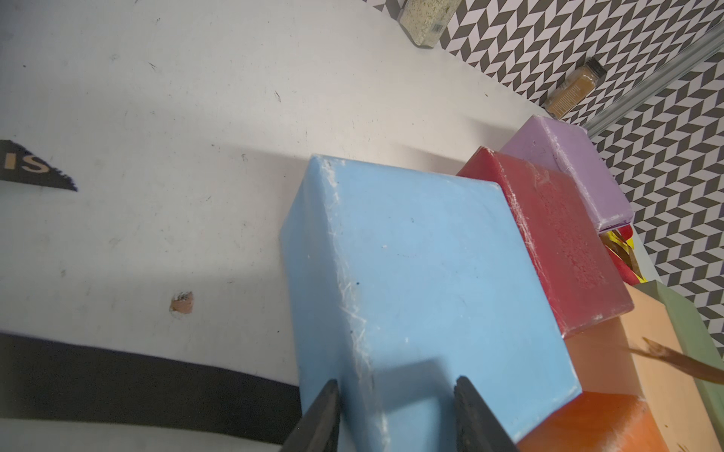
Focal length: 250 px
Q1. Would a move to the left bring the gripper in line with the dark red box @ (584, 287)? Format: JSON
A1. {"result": false}

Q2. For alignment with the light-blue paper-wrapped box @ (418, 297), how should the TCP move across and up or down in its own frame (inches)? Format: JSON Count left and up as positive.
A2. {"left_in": -0.8, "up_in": 0.5}

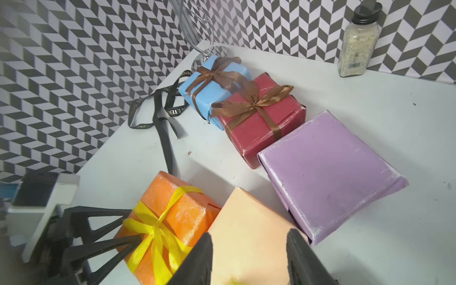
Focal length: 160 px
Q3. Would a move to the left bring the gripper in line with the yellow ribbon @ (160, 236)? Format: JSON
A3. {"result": true}

